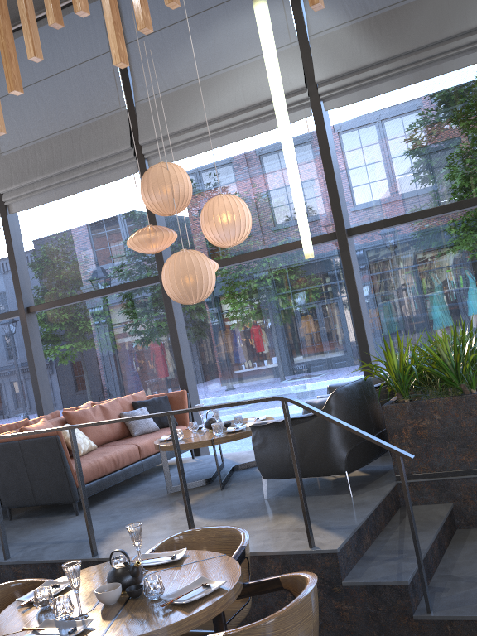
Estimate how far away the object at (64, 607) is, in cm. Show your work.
Opposite edges: (63, 594), (63, 620)
True size ≈ 10.8 cm
Size in the image = 620 − 594 = 26 px
Focal length ≈ 730 px
Depth = focal length × true size ÷ size in the image = 730 × 10.8 ÷ 26 = 303.2 cm
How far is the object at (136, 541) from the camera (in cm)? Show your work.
Opposite edges: (140, 522), (139, 563)
True size ≈ 19.7 cm
Size in the image = √((140 − 139)² + (563 − 522)²) = 41 px
Depth = focal length × true size ÷ size in the image = 730 × 19.7 ÷ 41 = 350.8 cm
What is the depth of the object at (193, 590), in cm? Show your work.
Opposite edges: (161, 598), (225, 580)
True size ≈ 27.4 cm
Size in the image = √((225 − 161)² + (598 − 580)²) = 66 px
Depth = focal length × true size ÷ size in the image = 730 × 27.4 ÷ 66 = 303.1 cm
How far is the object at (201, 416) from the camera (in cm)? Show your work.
Opposite edges: (198, 403), (203, 427)
True size ≈ 22.6 cm
Size in the image = √((203 − 198)² + (427 − 403)²) = 25 px
Depth = focal length × true size ÷ size in the image = 730 × 22.6 ÷ 25 = 659.9 cm
